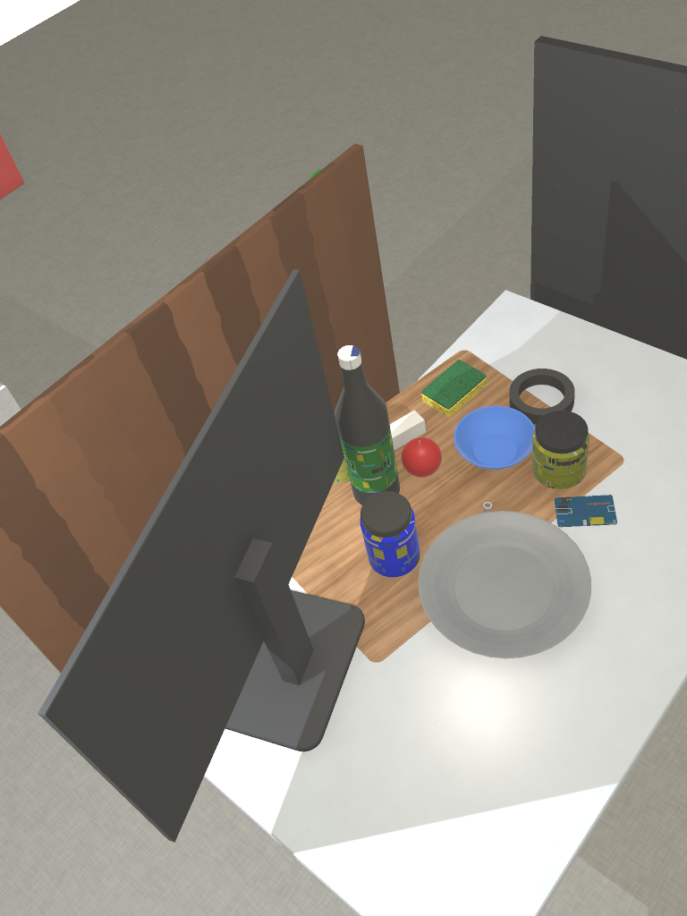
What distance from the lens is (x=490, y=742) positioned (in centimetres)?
110.8

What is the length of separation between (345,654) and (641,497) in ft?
1.648

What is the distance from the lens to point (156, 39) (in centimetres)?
477.9

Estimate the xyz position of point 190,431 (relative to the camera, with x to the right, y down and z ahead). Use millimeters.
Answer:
(-285, -49, 1627)

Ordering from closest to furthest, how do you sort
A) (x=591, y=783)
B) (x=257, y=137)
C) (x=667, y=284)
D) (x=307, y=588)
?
1. (x=591, y=783)
2. (x=307, y=588)
3. (x=667, y=284)
4. (x=257, y=137)

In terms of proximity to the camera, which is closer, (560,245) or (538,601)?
(538,601)

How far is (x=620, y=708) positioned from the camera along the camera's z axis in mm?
1110

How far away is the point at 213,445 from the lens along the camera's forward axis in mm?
890

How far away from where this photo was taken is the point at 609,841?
1.883 m

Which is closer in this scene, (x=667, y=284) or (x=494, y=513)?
(x=494, y=513)

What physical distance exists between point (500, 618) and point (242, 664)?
374 mm

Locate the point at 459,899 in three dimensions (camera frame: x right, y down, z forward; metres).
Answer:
(0.133, 0.506, 0.999)

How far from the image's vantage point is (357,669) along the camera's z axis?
1.200m

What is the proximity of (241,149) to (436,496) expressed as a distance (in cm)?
299.4

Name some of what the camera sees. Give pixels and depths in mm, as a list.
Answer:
- jar (390, 534): 1197 mm

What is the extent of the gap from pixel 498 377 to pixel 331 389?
20.40 inches

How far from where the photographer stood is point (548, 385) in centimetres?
147.4

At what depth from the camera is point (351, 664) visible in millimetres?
1206
